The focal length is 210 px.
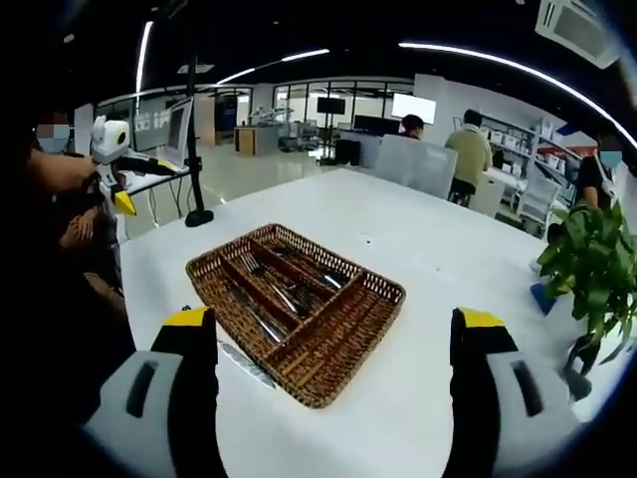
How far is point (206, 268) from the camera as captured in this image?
38.4cm

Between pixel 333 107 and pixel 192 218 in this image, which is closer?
pixel 192 218

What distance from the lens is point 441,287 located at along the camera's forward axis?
408 mm

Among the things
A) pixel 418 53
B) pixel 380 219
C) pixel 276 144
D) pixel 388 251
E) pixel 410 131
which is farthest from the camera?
pixel 276 144

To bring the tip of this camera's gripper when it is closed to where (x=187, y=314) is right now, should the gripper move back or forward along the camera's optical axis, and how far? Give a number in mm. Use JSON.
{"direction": "back", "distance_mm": 50}

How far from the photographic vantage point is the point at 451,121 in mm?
3877

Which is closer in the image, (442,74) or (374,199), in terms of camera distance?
(374,199)

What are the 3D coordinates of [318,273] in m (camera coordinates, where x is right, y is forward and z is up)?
(-0.024, 0.428, -0.107)

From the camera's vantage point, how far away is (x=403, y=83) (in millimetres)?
4351

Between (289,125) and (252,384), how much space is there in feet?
19.010

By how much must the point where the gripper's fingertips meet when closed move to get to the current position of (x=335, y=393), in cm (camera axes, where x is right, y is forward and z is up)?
(-0.4, 5.4, -14.2)

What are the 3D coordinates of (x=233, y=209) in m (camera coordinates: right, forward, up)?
(-0.327, 0.668, 0.041)

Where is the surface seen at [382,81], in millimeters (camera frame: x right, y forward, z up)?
(1409, 4568, 3722)

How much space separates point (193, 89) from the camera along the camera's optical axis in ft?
1.803

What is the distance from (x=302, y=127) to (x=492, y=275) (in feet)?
18.229

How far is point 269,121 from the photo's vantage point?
5.035 m

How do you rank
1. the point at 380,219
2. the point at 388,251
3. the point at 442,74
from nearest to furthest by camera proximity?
the point at 388,251 → the point at 380,219 → the point at 442,74

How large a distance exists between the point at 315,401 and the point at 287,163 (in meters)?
4.513

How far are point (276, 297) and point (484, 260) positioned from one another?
0.575m

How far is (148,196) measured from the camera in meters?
2.516

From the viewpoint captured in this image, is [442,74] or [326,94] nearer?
[442,74]

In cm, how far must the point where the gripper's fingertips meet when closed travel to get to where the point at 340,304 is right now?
23.7

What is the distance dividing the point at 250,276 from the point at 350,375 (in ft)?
0.929

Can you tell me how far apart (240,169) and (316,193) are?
3566 millimetres

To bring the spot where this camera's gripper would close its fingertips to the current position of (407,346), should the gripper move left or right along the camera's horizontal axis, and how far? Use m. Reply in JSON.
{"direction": "right", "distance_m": 0.116}

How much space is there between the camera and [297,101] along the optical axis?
5504mm

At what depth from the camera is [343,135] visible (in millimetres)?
4407
